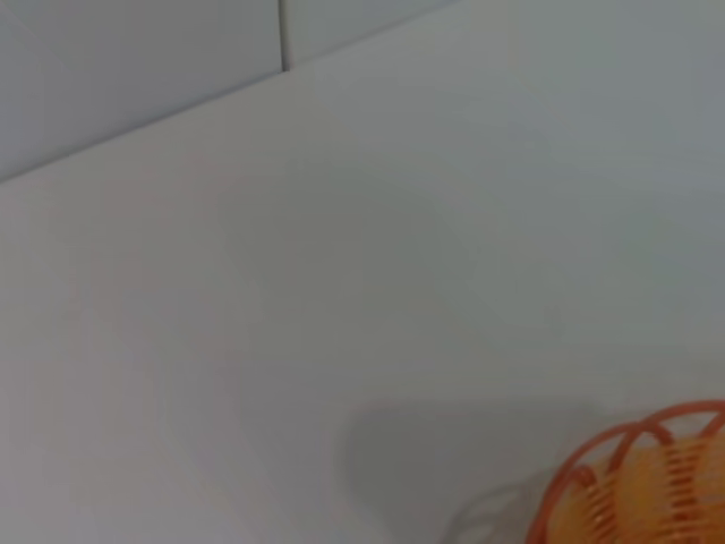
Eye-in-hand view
Operator: closer to camera: the spot at 355,401 or the spot at 150,213?
1: the spot at 355,401 2: the spot at 150,213
Robot: 1
Operator: Estimate the real-world distance between the spot at 56,407 and the spot at 355,401.
1: 6.3 cm 2: 20.9 cm 3: 11.5 cm
Robot: 3
Operator: Looking at this photo, what's the depth of the spot at 248,402?
1: 5.8 cm 2: 27.0 cm 3: 12.5 cm
Robot: 2
Operator: What's the range from the camera to the spot at 504,373?
1: 13.3 cm 2: 6.3 cm 3: 27.9 cm
Robot: 3
Operator: Distance between the spot at 150,213 and the spot at 406,489 please
1: 18.2 cm 2: 12.2 cm
Robot: 1
Operator: How far apart, point to point, are the spot at 296,495 and the spot at 248,402?
1: 1.9 cm 2: 2.8 cm 3: 4.3 cm
Robot: 3
Operator: depth of the spot at 406,489
1: 11.4 cm 2: 53.5 cm 3: 24.7 cm
Robot: 3
